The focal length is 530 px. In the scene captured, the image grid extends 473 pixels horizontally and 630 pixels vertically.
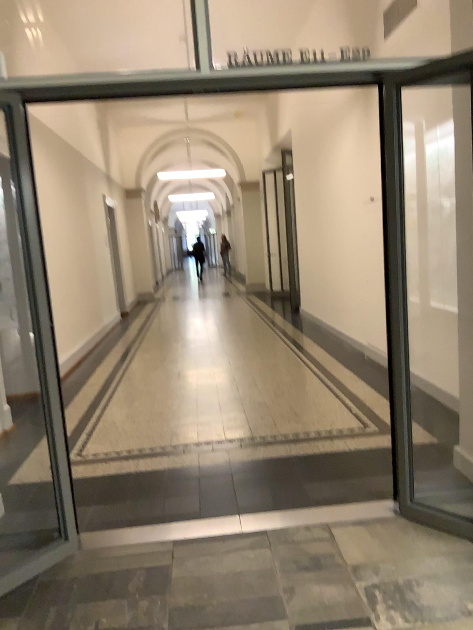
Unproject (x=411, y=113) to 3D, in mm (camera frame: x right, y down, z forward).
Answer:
(1403, -1615, 4246)

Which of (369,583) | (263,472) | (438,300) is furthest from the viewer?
(438,300)

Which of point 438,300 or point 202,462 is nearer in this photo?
point 202,462

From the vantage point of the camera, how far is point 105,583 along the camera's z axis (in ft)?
7.36

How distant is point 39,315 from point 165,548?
4.05 ft

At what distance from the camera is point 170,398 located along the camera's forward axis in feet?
15.7

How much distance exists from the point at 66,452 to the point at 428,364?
3134 millimetres

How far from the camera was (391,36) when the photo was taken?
4.64 metres

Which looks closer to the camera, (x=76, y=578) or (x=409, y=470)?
(x=76, y=578)

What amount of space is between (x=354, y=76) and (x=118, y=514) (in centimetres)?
249

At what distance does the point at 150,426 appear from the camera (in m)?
4.15

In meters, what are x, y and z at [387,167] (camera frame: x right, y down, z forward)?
(0.68, -0.67, 2.41)

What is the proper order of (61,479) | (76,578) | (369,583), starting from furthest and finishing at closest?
(61,479)
(76,578)
(369,583)

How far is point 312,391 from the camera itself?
15.5ft

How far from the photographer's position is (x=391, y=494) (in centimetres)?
267

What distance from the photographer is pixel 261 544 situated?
246 cm

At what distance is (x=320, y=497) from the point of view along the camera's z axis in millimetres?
2840

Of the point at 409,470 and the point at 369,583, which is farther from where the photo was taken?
the point at 409,470

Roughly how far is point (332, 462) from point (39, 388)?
1.79m

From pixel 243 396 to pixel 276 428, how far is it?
84cm

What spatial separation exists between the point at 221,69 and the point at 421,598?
2.37m

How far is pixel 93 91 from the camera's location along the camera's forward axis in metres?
2.40

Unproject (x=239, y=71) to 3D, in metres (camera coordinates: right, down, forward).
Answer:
(0.01, -1.10, 2.38)
